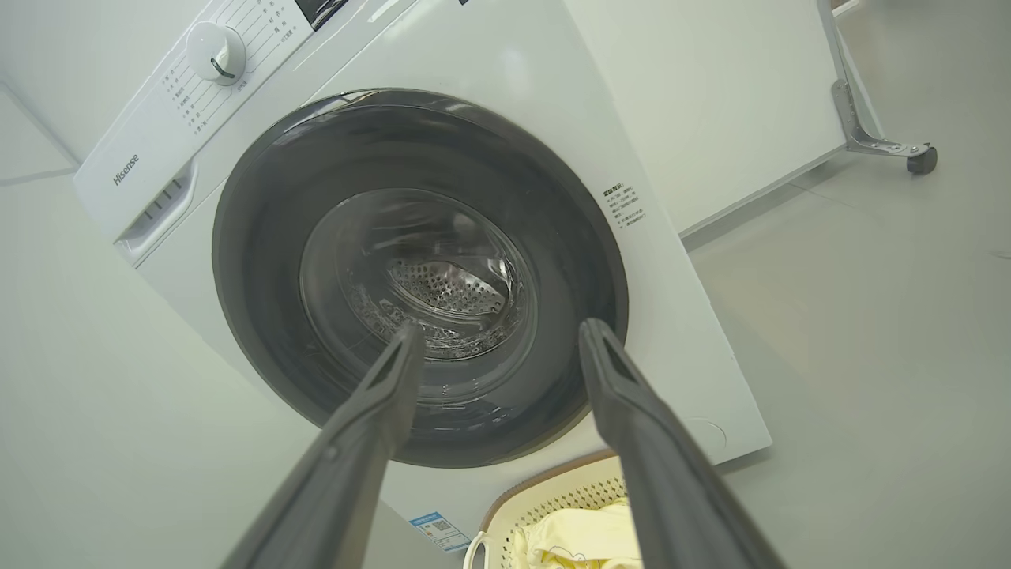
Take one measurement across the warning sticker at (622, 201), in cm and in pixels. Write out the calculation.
Real span ≈ 4.5 cm
Opposite edges: (615, 185), (632, 225)
Span in the image = √((632 - 615)² + (225 - 185)²) = 43 px
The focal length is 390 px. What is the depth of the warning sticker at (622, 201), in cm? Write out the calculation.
Distance from the camera = focal length × real span / span in the image = 390 × 4.5 / 43 = 40.8 cm
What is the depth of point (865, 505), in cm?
44.2
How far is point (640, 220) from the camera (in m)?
0.403
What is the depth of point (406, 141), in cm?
35.7
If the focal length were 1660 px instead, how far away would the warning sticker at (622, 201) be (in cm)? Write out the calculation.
Distance from the camera = focal length × real span / span in the image = 1660 × 4.5 / 43 = 173.7 cm
